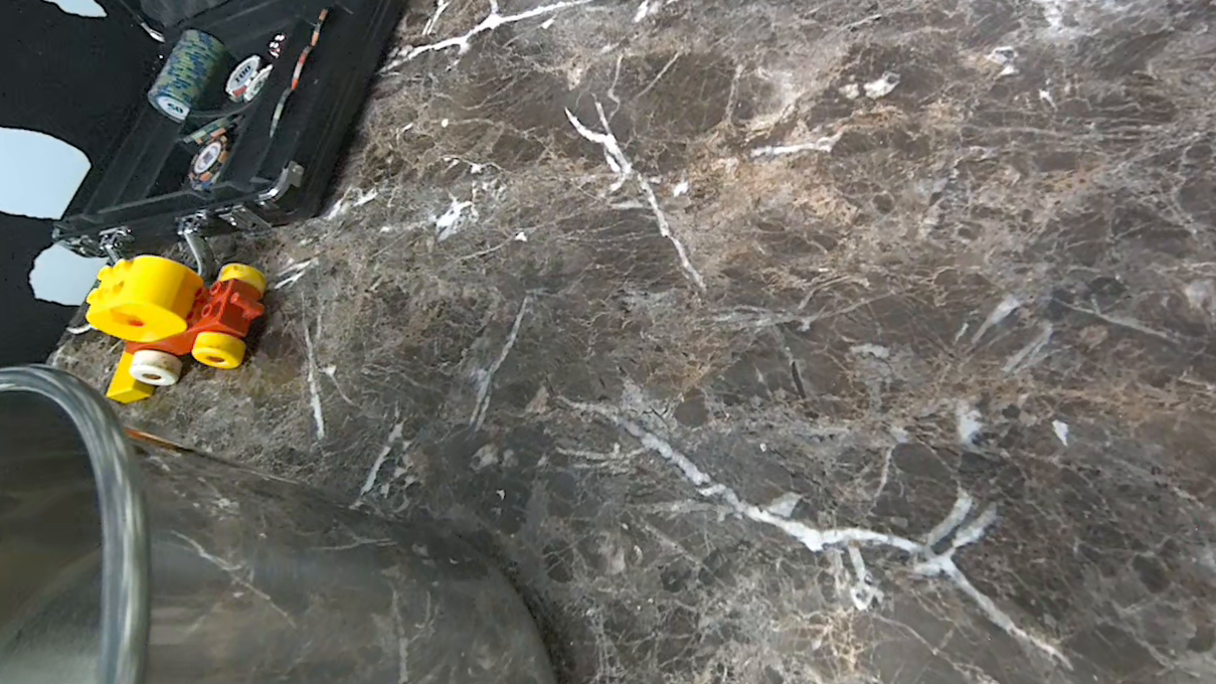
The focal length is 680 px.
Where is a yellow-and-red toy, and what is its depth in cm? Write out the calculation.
Pixel: (171, 315)
Opposite edges: (110, 335), (262, 298)
Size in the image = sqrt((262 - 110)^2 + (335 - 298)^2) = 156 px
Actual size ≈ 9.5 cm
Depth = focal length * actual size / size in the image = 680 * 9.5 / 156 = 41.4 cm
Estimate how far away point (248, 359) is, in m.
0.443
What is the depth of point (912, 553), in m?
0.241
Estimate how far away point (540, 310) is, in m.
0.358
